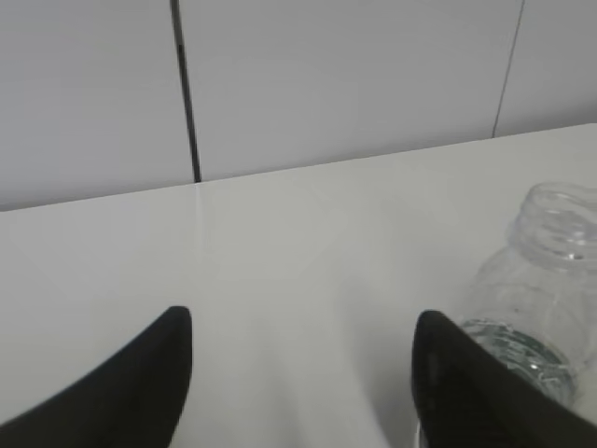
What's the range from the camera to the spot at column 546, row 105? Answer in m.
0.614 meters.
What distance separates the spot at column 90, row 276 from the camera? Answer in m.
0.375 meters, roughly.
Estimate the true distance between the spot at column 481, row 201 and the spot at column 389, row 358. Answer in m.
approx 0.238 meters
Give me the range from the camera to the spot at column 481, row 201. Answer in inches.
Roughly 18.8 inches.
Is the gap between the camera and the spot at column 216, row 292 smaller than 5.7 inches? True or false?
false
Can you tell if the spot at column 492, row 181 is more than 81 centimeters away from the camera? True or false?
false
